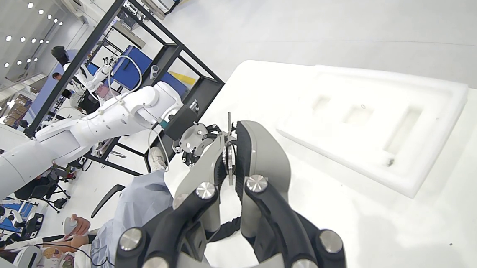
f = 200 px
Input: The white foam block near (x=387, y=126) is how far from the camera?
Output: That's 36.4 centimeters.
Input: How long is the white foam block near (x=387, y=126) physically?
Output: 30.6 centimeters end to end.
